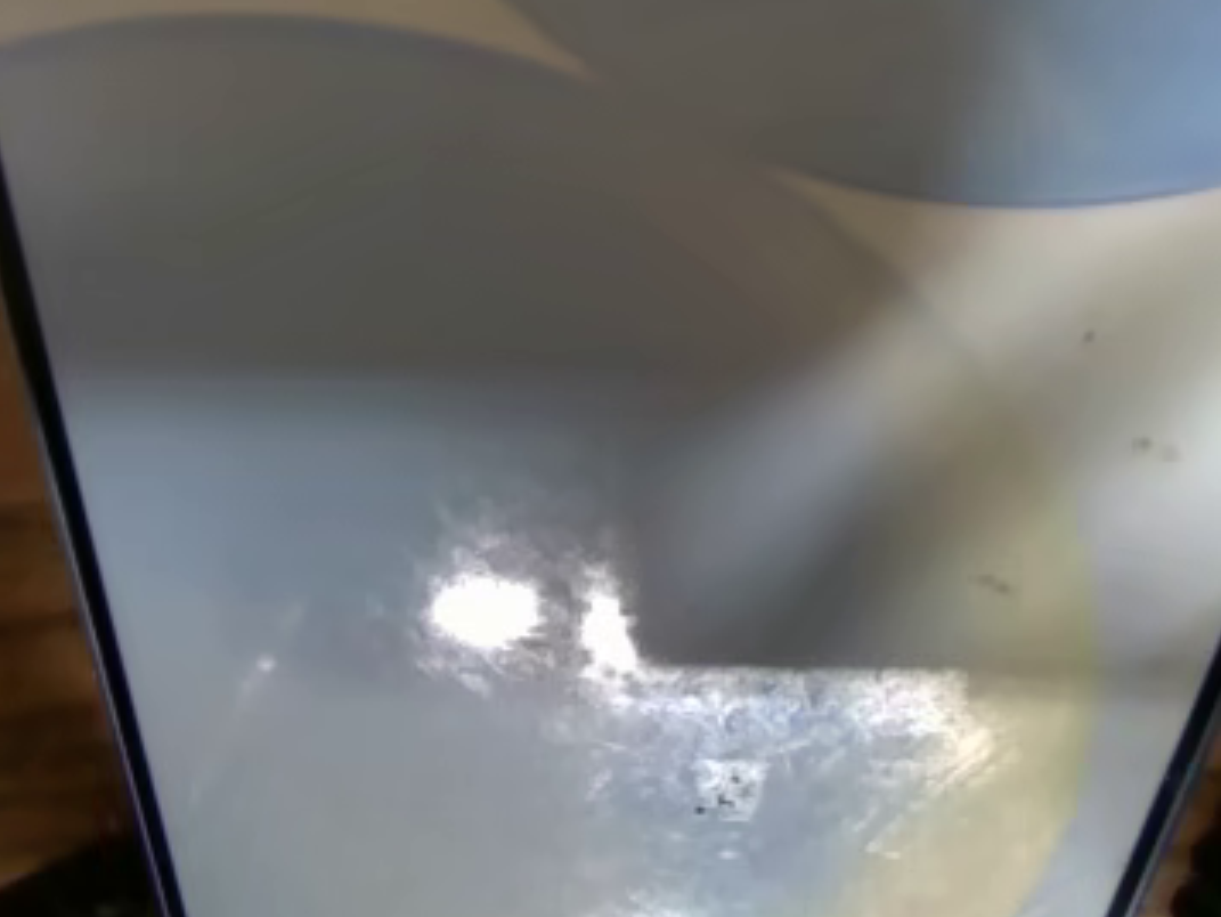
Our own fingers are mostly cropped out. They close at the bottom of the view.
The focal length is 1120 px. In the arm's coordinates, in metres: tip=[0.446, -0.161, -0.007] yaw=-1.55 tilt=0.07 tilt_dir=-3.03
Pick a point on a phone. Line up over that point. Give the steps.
Phone: pixel (702, 282)
Going straight down, the gripper lands at: (631, 898)
Gap right in the picture ≈ 0.004 m
Gap up in the picture ≈ 0.056 m
Picture right, in the arm's axes = (cos(yaw), sin(yaw)) = (cos(-1.55), sin(-1.55)) = (0.021, -1.000)
Picture up, in the arm's axes = (-sin(yaw), cos(yaw)) = (1.000, 0.021)
Move = gap right · picture right + gap up · picture up = 0.004 · (0.021, -1.000) + 0.056 · (1.000, 0.021) = (0.056, -0.003) m
Target = tip + move = (0.446, -0.161) + (0.056, -0.003) = (0.502, -0.164) m
Distance to move = √(0.056² + (-0.003)²) = 0.056 m
Lined up before the move (within 0.02 m)? 0.056 ≥ 0.02, so no
